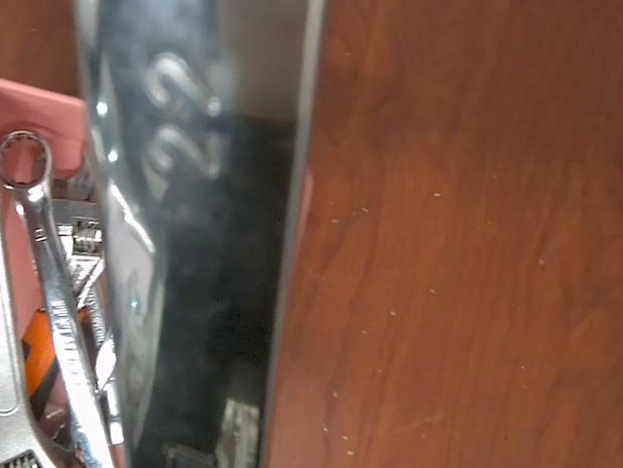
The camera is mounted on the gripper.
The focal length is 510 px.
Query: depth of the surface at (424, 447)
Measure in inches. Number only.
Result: 11.8
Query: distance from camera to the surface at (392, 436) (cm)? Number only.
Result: 29.5
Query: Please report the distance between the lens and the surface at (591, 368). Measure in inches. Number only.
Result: 12.5
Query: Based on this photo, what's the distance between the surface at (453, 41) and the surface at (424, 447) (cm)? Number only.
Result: 20.7
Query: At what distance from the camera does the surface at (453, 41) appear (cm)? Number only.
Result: 29.9
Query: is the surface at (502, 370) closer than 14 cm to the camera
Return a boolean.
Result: false
